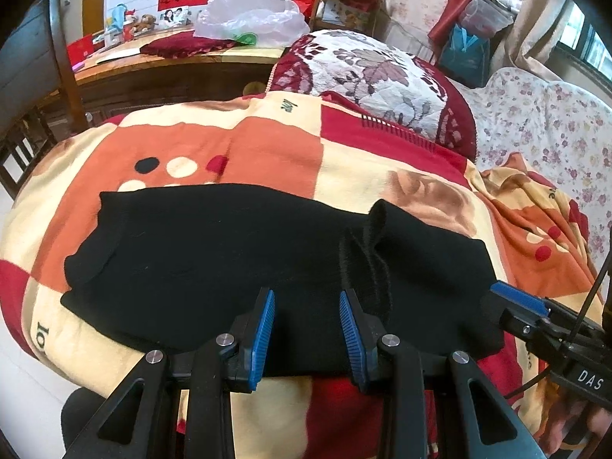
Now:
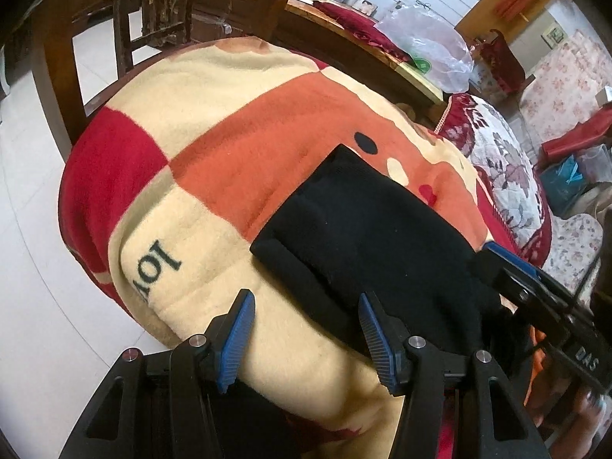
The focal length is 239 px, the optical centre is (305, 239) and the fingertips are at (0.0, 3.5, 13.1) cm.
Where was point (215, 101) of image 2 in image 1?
[41, 218]
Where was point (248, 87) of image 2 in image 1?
[58, 191]
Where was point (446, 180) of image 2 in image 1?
[240, 136]
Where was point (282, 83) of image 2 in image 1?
[80, 168]
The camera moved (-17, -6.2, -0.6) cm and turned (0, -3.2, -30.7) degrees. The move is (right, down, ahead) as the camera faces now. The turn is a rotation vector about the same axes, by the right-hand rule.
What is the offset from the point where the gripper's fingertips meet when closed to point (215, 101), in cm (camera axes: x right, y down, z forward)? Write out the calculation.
In image 1: (41, 218)
Lens distortion: too large to triangulate
Estimated depth ≈ 16.6 cm
Right of the camera ≈ -7.6 cm
Down from the camera ≈ -11.6 cm
From the fingertips = (right, down, depth) − fingertips = (-7.6, -11.6, 16.6) − (0.0, 3.5, 13.1) = (-7.6, -15.1, 3.5) cm
Between the fingers? no
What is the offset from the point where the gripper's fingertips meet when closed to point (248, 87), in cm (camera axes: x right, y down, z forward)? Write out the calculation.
In image 1: (58, 191)
Lens distortion: too large to triangulate
Estimated depth ≈ 19.1 cm
Right of the camera ≈ -5.5 cm
Down from the camera ≈ -14.6 cm
From the fingertips = (right, down, depth) − fingertips = (-5.5, -14.6, 19.1) − (0.0, 3.5, 13.1) = (-5.5, -18.1, 6.0) cm
Between the fingers? no
